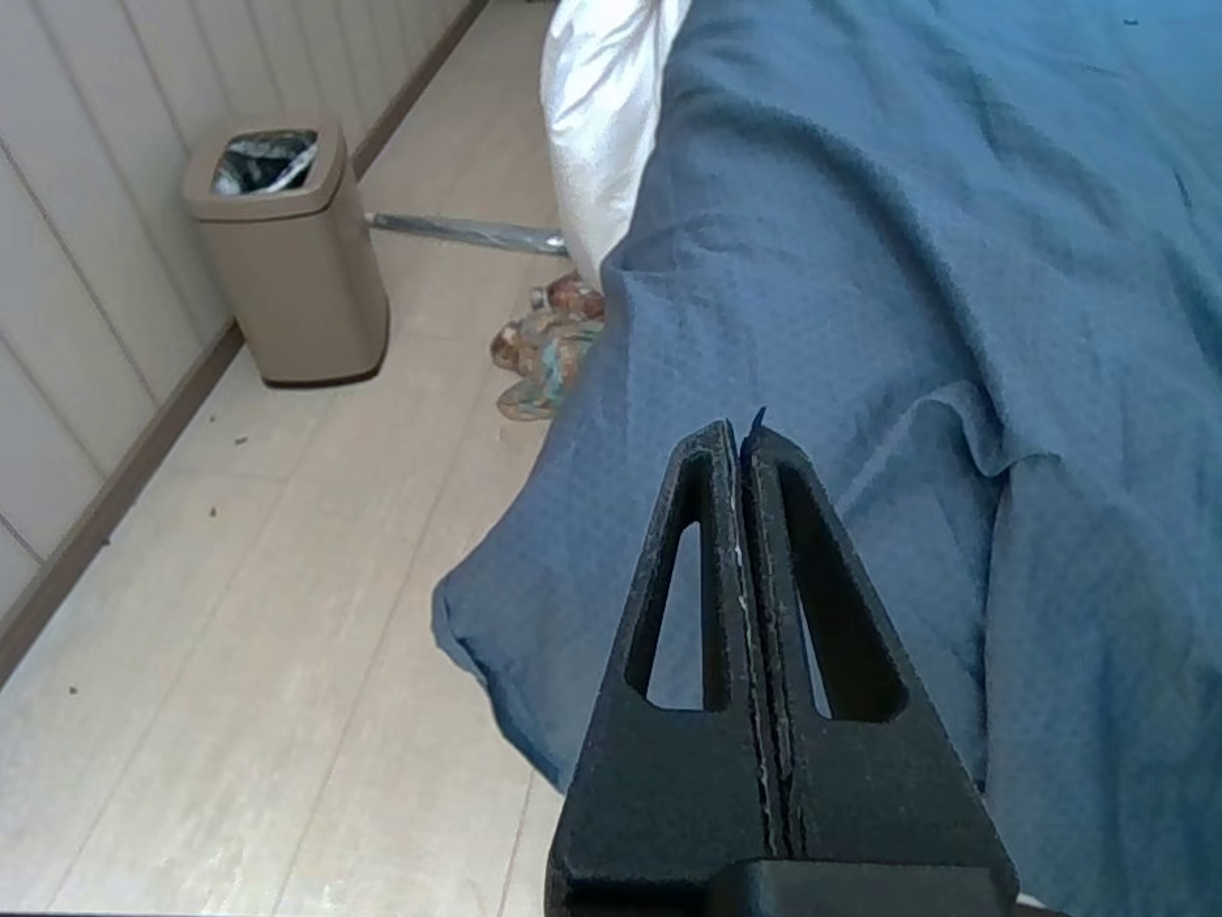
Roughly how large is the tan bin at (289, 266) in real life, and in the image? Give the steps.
Physical span ≈ 33.5 cm
Opposite edges: (252, 119), (320, 384)
Apparent span = √((320 - 252)² + (384 - 119)²) = 274 px
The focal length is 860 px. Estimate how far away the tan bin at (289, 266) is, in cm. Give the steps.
Depth = focal length × physical span / apparent span = 860 × 33.5 / 274 = 105.1 cm
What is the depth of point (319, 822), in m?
0.80
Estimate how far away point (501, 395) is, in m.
1.16
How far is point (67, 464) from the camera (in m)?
0.94
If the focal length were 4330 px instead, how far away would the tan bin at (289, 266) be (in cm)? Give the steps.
Depth = focal length × physical span / apparent span = 4330 × 33.5 / 274 = 529.4 cm
